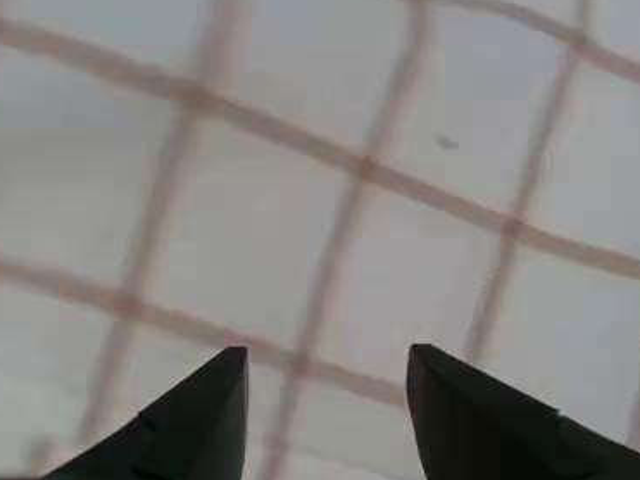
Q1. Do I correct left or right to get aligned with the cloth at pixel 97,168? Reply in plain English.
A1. For the cloth at pixel 97,168, it's left.

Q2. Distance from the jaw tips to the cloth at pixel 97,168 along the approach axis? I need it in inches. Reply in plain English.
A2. The cloth at pixel 97,168 is 2.8 inches ahead.

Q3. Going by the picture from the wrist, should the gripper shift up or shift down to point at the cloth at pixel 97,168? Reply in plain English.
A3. Up, toward the cloth at pixel 97,168.

